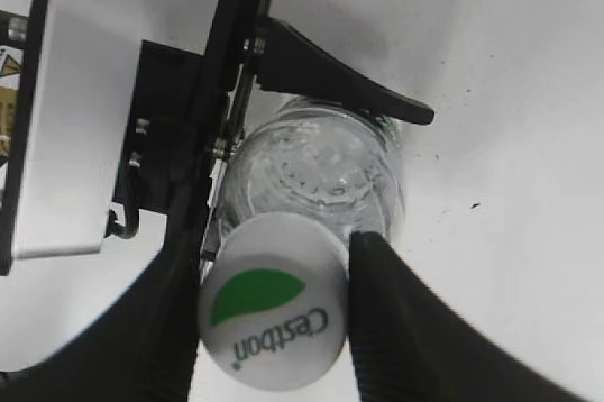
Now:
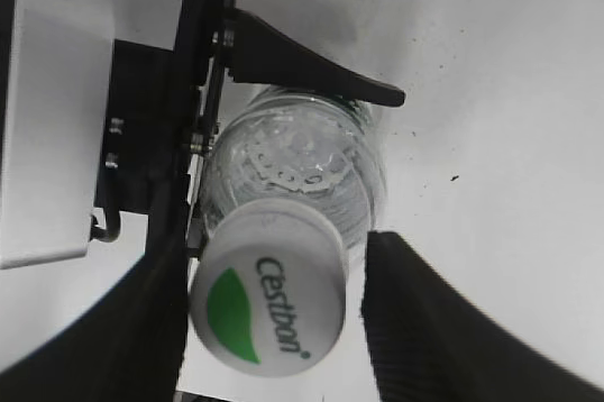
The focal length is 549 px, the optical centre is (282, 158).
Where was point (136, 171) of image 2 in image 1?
[158, 171]
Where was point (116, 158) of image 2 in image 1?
[139, 158]
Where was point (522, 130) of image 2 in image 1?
[551, 161]
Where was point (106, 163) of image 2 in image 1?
[129, 161]
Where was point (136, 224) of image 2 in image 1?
[155, 222]
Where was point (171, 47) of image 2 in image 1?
[201, 52]
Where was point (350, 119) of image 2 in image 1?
[375, 136]
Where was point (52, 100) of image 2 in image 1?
[80, 95]
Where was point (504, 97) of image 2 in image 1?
[535, 125]
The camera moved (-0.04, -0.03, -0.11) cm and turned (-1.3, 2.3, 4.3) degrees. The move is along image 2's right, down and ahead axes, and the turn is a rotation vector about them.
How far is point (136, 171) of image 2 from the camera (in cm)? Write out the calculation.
Match in image 1: (158, 171)
Lens distortion: small
Without the rotation = (158, 171) rotated by (1.3, -2.3, -4.3) degrees = (136, 169)
Disparity in y = 169 - 171 = -2 px, too small to triangulate
Depth by eye ≈ 19.0 cm
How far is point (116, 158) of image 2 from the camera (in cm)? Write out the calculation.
Match in image 1: (139, 158)
Lens distortion: small
Without the rotation = (139, 158) rotated by (1.3, -2.3, -4.3) degrees = (115, 157)
Disparity in x = 115 - 116 = -1 px, too small to triangulate
Depth by eye ≈ 18.8 cm
